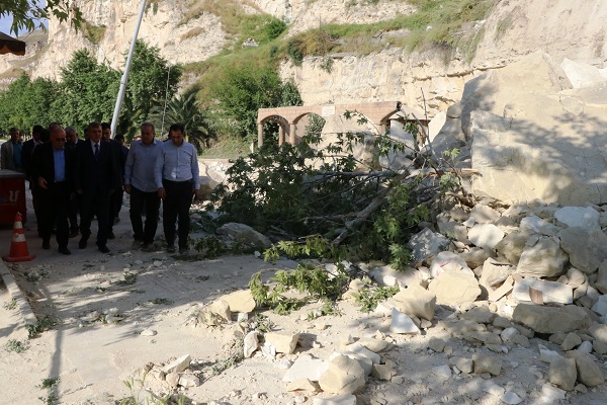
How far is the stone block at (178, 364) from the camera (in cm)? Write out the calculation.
Opposite edges: (162, 371), (190, 355)
Real span ≈ 20.7 cm
Apparent span = √((190 − 162)² + (371 − 355)²) = 32 px
Focal length ≈ 540 px
Distance from the camera = focal length × real span / apparent span = 540 × 20.7 / 32 = 349.3 cm
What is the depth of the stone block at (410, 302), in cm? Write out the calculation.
Opposite edges: (391, 298), (435, 311)
Real span ≈ 35.5 cm
Apparent span = √((435 − 391)² + (311 − 298)²) = 46 px
Distance from the camera = focal length × real span / apparent span = 540 × 35.5 / 46 = 416.7 cm
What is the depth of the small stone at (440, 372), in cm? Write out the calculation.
Opposite edges: (432, 372), (451, 372)
Real span ≈ 12.5 cm
Apparent span = 451 − 432 = 19 px
Distance from the camera = focal length × real span / apparent span = 540 × 12.5 / 19 = 355.3 cm
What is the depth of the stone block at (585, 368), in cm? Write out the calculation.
Opposite edges: (577, 350), (595, 386)
Real span ≈ 25.6 cm
Apparent span = √((595 − 577)² + (386 − 350)²) = 40 px
Distance from the camera = focal length × real span / apparent span = 540 × 25.6 / 40 = 345.6 cm
